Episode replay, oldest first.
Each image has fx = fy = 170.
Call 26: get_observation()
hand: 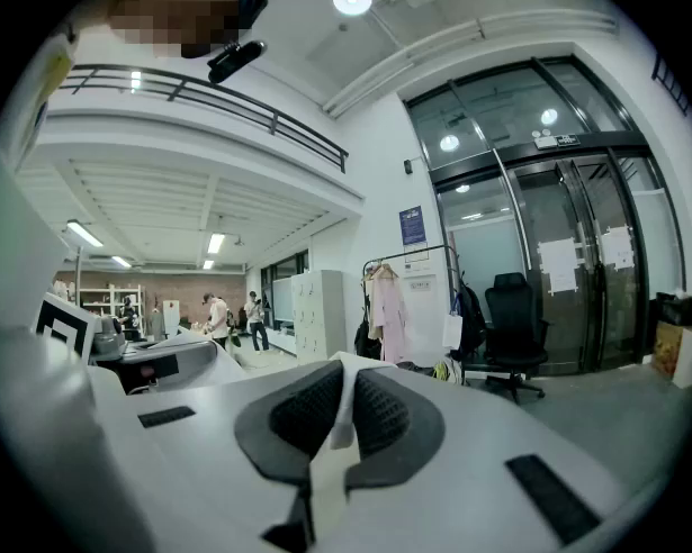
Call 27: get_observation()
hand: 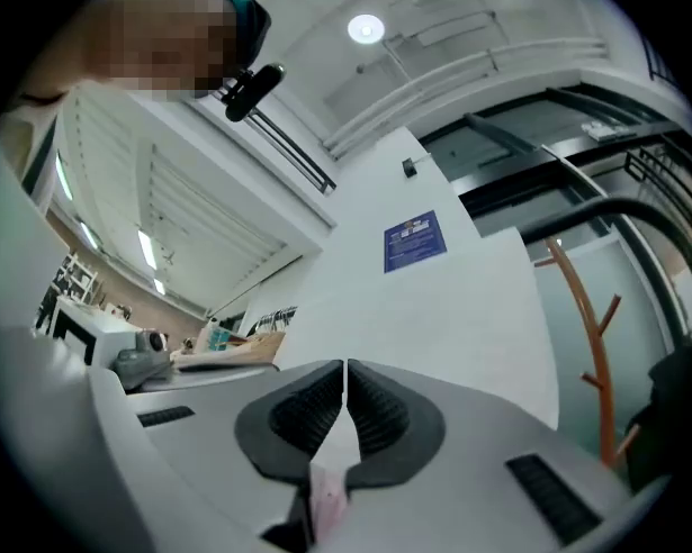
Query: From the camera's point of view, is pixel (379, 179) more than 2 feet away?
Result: yep
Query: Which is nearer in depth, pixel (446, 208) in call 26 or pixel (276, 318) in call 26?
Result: Pixel (446, 208) in call 26 is closer to the camera.
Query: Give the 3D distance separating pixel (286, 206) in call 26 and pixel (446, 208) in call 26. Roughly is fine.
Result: Close to 8 feet.
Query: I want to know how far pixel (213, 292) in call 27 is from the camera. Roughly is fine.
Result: It's about 11 feet away.
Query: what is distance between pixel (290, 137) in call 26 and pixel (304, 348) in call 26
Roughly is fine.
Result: That's roughly 11 feet.
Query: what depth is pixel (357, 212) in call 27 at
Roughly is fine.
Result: Approximately 4 feet.
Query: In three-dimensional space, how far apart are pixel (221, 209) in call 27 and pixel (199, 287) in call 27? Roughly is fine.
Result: It comes to 9 feet.
